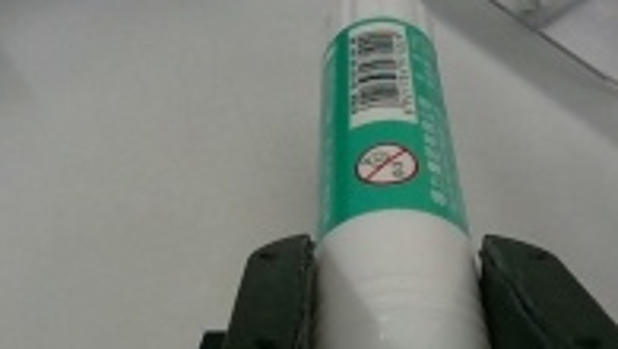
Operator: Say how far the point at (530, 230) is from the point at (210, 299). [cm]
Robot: 9.0
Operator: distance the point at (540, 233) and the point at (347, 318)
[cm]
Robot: 12.0
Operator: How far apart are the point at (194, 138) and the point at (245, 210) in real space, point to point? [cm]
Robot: 3.6
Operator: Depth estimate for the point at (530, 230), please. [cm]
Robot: 18.6
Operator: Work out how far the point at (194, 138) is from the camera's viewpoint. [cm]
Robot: 22.7
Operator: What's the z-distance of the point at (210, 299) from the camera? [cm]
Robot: 18.9
